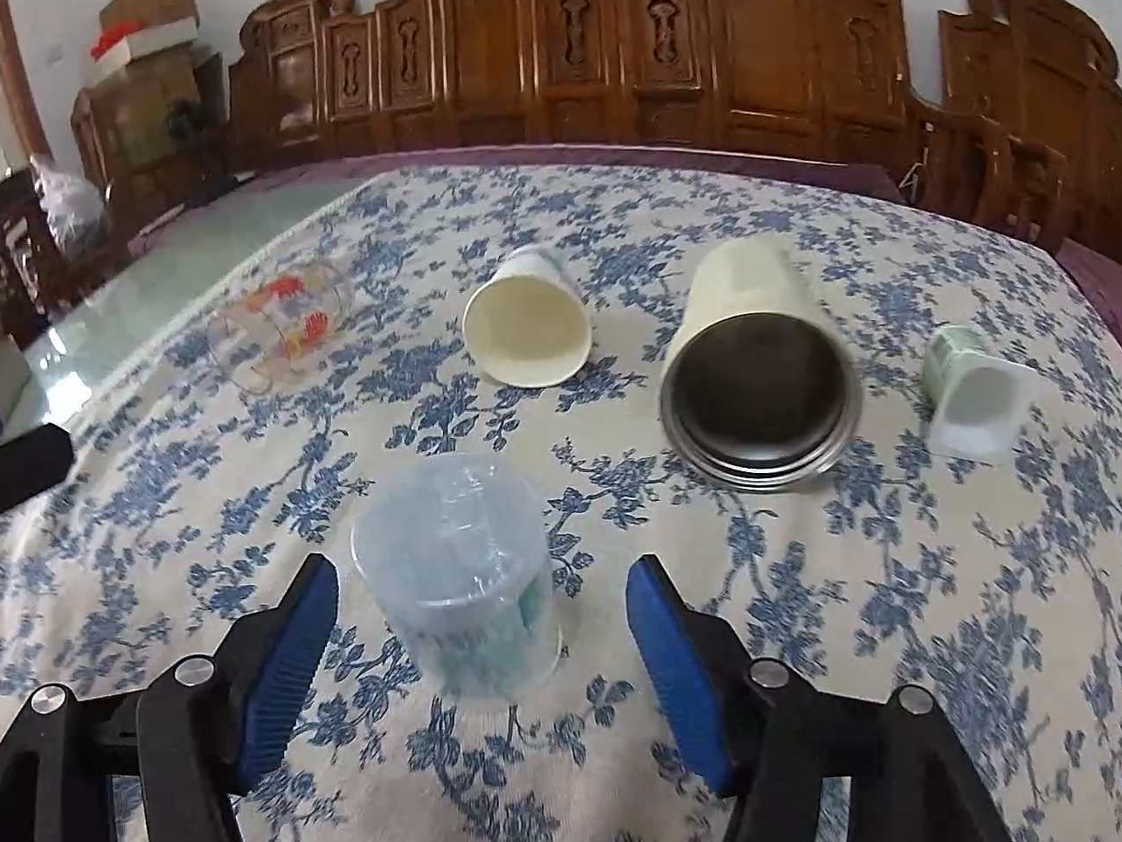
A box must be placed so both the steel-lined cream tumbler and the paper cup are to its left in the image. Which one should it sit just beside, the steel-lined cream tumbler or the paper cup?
The steel-lined cream tumbler
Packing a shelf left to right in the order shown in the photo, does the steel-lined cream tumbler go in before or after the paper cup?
After
